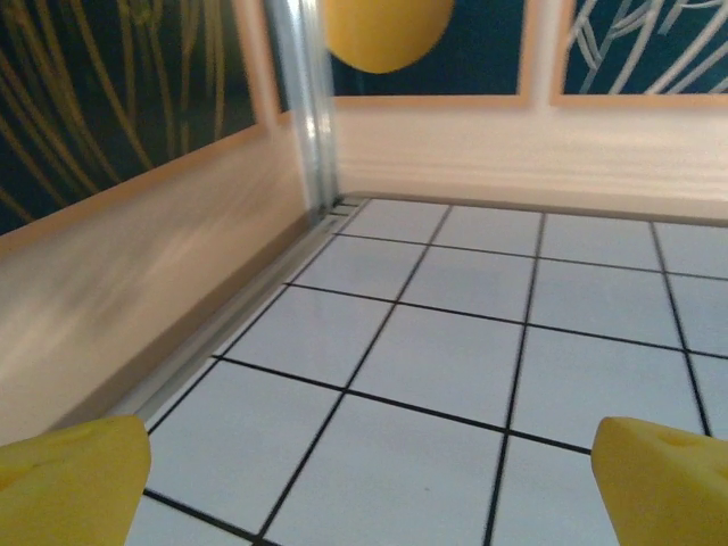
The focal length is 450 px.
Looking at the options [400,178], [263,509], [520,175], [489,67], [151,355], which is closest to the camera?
[263,509]

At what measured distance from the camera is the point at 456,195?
54.3 centimetres

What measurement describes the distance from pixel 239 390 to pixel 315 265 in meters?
0.16

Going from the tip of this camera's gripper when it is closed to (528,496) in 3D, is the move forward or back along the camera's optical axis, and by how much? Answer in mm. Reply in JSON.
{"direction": "forward", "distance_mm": 123}

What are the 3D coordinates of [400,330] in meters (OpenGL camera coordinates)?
(0.029, -0.041, -0.333)

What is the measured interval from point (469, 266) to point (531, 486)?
21.2 cm

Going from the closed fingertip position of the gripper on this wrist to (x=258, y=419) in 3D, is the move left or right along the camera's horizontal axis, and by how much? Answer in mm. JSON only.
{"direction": "left", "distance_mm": 64}

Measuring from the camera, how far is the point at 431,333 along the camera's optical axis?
32.7cm

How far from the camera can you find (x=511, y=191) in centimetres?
51.7

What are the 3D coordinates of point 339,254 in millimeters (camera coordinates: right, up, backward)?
(-22, 21, -441)

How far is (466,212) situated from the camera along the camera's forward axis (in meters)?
0.50

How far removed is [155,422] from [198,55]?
0.31 metres

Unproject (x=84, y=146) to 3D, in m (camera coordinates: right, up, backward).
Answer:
(-0.192, 0.090, -0.308)

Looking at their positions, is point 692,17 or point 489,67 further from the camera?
point 489,67

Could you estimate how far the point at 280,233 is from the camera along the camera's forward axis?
1.796ft

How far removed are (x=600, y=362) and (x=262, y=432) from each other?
217mm

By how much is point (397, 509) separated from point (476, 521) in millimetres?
37

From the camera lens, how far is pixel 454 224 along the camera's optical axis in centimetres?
47.3

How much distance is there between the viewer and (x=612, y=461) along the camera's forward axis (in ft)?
0.29

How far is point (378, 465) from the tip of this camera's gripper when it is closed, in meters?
0.16

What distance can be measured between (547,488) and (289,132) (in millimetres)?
458

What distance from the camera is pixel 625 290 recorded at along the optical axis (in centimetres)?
35.1

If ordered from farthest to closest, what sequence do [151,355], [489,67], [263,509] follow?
[489,67] > [151,355] > [263,509]

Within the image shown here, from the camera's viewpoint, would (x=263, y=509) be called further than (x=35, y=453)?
Yes

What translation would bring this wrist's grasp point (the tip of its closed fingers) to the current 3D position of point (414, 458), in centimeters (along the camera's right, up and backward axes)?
(2.7, -6.4, -14.6)

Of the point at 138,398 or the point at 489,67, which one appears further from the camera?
the point at 489,67

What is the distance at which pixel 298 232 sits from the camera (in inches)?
23.10
